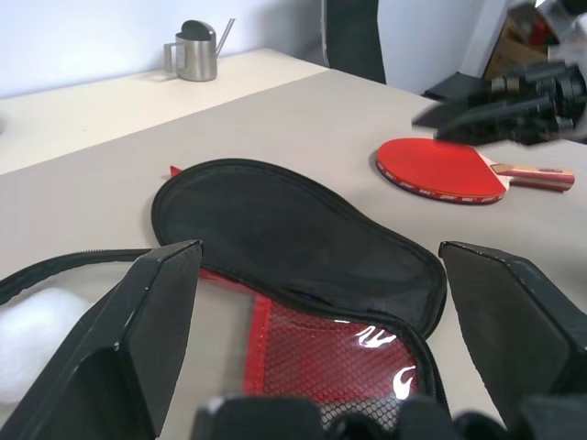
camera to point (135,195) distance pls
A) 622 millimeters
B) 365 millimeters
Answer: B
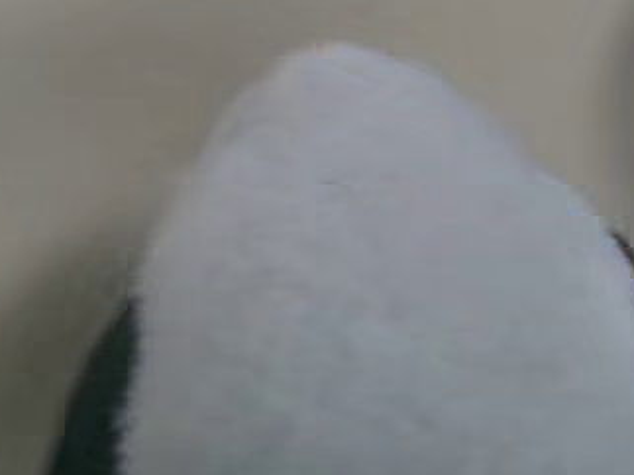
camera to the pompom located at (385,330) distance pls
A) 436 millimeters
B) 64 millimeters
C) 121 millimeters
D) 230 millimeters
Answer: B
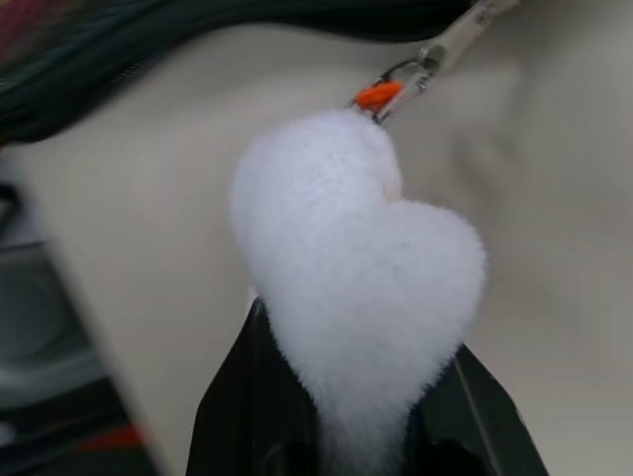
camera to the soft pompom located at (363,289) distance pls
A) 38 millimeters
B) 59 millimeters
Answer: B
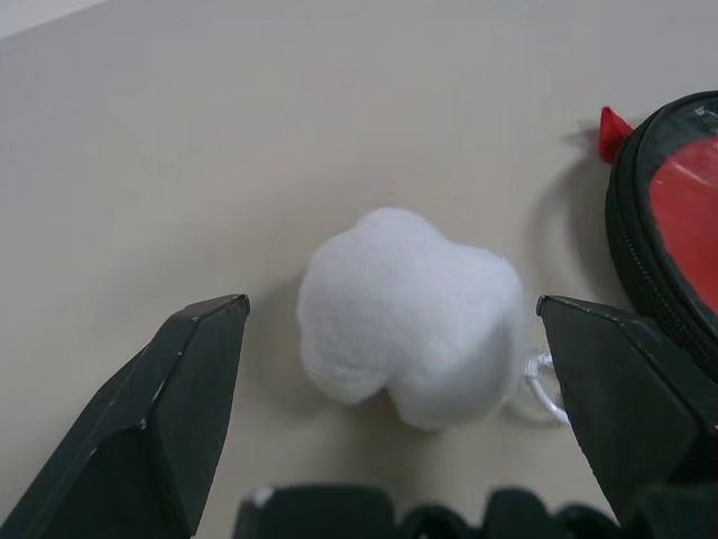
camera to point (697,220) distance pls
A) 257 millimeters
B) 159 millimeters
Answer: B
